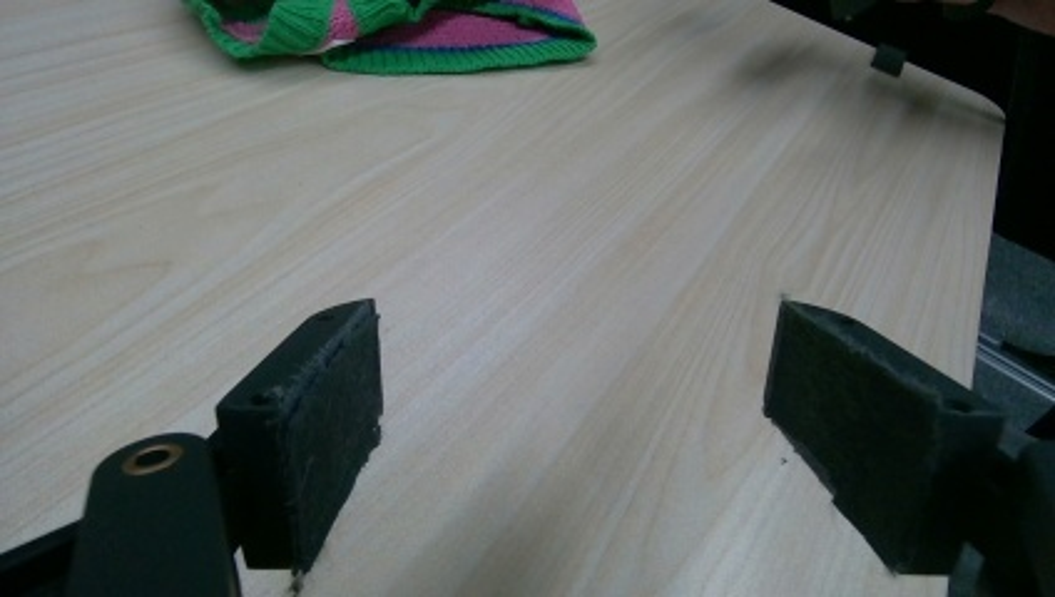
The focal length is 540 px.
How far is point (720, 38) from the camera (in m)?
0.358
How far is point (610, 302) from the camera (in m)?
0.193
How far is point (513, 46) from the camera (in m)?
0.288
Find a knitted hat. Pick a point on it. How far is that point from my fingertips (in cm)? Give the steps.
Where the fingertips would meet: pixel (573, 334), depth ≈ 11.4 cm
Knitted hat: pixel (409, 31), depth ≈ 27.8 cm
Forward = object depth - fingertip depth = 27.8 - 11.4 = 16.4 cm
Right of the fingertips ≈ -7.1 cm
Down from the fingertips ≈ -14.6 cm
Total distance = sqrt(forward^2 + right^2 + down^2) = sqrt(16.4^2 + (-7.1)^2 + (-14.6)^2) = 23.1 cm
